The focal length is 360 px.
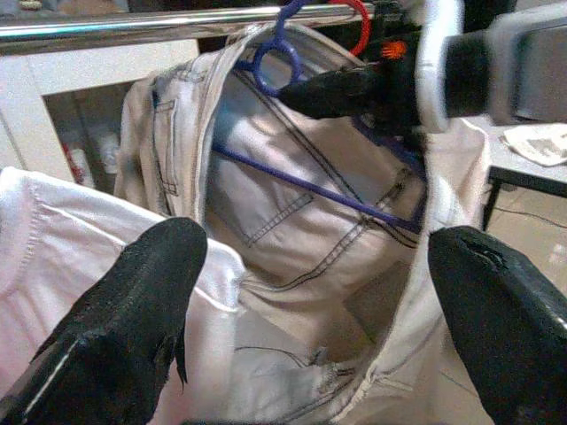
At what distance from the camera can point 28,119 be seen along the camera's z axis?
0.638 metres

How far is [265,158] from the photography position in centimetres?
33.1

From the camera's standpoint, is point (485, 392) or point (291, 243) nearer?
point (485, 392)

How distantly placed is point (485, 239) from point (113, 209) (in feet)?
0.651

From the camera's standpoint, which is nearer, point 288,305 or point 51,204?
point 51,204

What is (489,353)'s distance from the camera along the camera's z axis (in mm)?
72

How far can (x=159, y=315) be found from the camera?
7.3cm

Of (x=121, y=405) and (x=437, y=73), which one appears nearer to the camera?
(x=121, y=405)

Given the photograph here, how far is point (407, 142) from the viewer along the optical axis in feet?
0.826

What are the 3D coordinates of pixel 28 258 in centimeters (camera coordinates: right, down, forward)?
(-16.5, 3.0, 23.1)

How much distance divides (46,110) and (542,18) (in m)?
0.743

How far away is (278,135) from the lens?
325mm

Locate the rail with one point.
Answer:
(134, 26)

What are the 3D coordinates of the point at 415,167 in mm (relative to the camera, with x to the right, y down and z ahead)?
(95, -32, 265)

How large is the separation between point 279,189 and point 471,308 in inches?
10.57

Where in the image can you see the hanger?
(308,186)

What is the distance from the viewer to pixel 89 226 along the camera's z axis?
22.1cm

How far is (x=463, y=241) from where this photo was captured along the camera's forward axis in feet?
0.286

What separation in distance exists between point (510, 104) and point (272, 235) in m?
0.230
